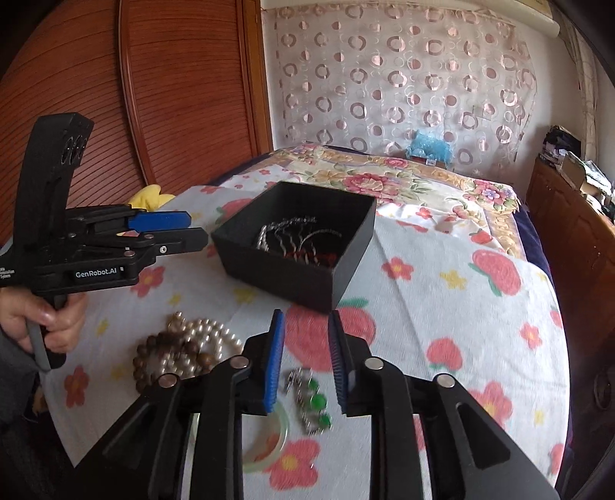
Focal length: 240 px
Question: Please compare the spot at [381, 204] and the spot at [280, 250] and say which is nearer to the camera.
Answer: The spot at [280, 250].

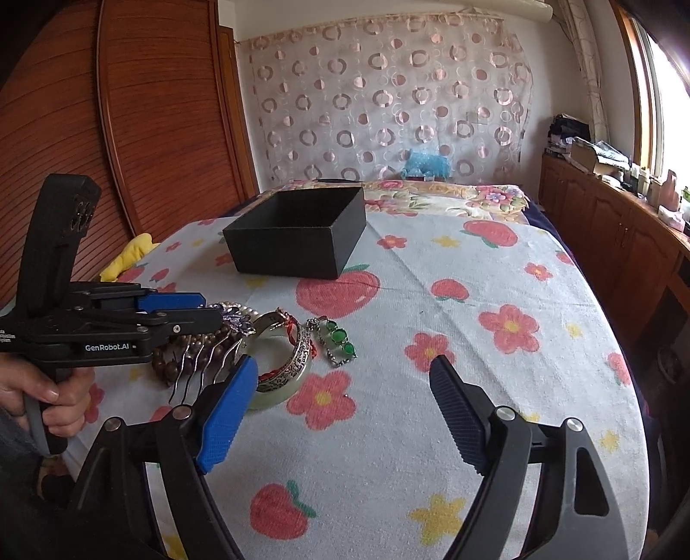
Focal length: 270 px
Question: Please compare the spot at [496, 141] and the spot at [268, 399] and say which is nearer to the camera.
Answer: The spot at [268, 399].

